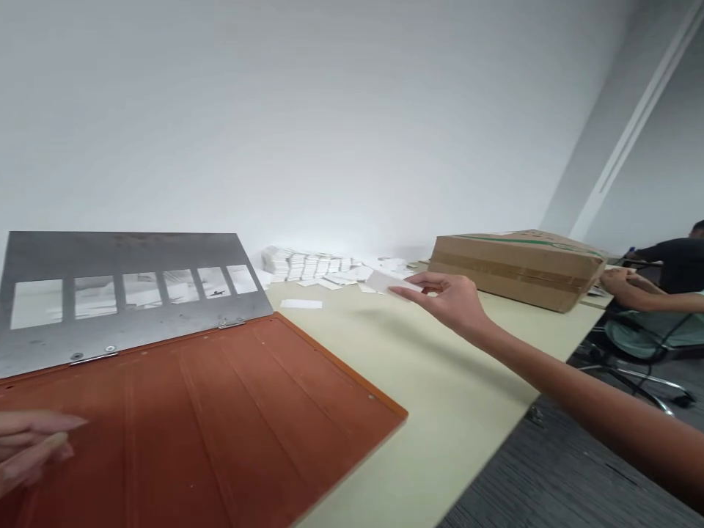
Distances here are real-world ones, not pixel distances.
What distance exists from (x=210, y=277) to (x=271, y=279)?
138mm

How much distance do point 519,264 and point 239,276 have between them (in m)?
0.706

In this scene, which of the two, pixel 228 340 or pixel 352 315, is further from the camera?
pixel 352 315

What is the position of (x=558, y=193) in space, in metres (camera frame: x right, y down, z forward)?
(1.517, -0.699, 1.813)

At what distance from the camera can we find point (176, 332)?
29.5 cm

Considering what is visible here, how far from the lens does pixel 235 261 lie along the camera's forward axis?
1.356 ft

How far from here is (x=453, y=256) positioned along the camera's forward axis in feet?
2.427

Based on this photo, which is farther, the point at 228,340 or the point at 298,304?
the point at 298,304

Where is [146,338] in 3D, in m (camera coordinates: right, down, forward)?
(-0.259, 0.125, 0.274)

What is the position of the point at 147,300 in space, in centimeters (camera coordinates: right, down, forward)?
(-35.0, 8.2, 37.2)

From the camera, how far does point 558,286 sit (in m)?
0.588

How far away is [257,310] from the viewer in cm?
37.4

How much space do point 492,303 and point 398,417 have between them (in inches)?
23.77

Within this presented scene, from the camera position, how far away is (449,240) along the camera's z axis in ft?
2.419

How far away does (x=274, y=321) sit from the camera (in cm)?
37.1

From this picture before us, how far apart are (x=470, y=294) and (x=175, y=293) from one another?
46.4 centimetres

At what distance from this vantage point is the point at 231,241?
17.19 inches

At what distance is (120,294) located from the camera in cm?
29.4

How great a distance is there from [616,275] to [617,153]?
1393mm

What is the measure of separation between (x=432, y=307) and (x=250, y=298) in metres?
0.284
